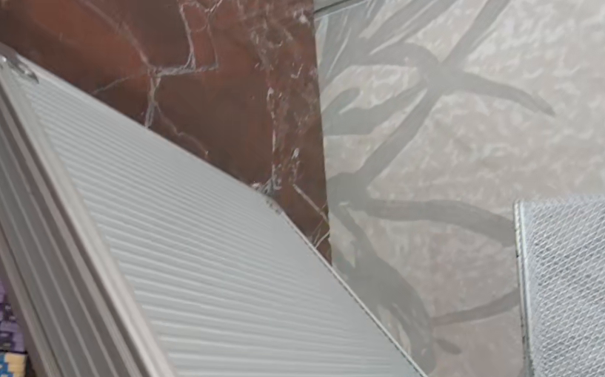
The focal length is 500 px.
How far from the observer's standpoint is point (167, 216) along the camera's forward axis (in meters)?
0.179

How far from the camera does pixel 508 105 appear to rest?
0.547 meters

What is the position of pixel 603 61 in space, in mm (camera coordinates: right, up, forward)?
(279, 105, 511)

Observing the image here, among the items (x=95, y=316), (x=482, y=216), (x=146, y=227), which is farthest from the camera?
(x=482, y=216)

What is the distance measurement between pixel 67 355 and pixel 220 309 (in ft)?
0.183

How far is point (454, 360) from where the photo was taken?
546 mm

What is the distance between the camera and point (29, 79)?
184 millimetres

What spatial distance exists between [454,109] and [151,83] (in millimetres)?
351

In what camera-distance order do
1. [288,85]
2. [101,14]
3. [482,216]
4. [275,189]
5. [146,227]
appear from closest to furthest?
1. [146,227]
2. [101,14]
3. [275,189]
4. [288,85]
5. [482,216]

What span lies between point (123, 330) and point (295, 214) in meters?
0.395

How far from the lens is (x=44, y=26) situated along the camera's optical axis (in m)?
0.275

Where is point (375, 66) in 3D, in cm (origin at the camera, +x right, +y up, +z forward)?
(8.2, 12.8, 61.7)

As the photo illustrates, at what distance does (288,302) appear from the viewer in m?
0.209

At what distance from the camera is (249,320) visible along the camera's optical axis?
0.165 meters

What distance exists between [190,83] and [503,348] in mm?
406

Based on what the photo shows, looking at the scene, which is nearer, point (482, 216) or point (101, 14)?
point (101, 14)

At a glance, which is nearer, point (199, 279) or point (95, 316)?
point (95, 316)

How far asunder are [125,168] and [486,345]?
1.542 feet

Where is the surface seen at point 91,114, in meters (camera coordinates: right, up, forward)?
(-0.086, 0.026, 0.202)

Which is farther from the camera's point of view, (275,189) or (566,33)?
(566,33)

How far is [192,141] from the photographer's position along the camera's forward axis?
0.369 meters

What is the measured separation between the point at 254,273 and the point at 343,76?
461 mm

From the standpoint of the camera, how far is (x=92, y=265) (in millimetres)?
112
